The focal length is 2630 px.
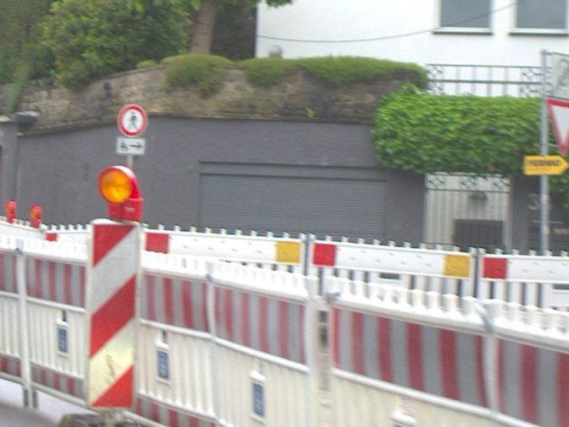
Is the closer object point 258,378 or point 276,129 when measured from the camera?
point 258,378

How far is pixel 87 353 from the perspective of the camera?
1605cm

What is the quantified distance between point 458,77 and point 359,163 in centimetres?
342

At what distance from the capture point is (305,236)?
34.4 metres

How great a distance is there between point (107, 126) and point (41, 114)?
2.13 m

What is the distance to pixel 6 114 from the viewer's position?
41930mm

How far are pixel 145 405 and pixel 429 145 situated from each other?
21.5 meters

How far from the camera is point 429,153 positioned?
35.7 meters

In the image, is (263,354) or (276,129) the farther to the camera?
(276,129)

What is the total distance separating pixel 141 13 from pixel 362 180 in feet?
15.7

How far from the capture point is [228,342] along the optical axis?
43.3 ft

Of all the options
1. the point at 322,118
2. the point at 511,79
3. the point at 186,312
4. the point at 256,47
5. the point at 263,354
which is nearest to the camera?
the point at 263,354

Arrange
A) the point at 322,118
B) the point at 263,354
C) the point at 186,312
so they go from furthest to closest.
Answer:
the point at 322,118 > the point at 186,312 > the point at 263,354

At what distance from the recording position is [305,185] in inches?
1428

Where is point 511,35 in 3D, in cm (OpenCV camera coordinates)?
(333, -259, 3890)

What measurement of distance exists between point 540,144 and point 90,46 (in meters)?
7.44

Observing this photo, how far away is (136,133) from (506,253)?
16.3ft

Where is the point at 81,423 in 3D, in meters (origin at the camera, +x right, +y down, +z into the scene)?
(-1.18, 1.22, 15.26)

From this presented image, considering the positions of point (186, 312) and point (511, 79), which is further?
point (511, 79)

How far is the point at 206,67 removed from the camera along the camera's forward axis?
3648cm

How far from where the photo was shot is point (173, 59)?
123 feet

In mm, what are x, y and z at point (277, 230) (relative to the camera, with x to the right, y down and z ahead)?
(-90, 212, 34364)

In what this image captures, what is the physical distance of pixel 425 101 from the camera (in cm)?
3588
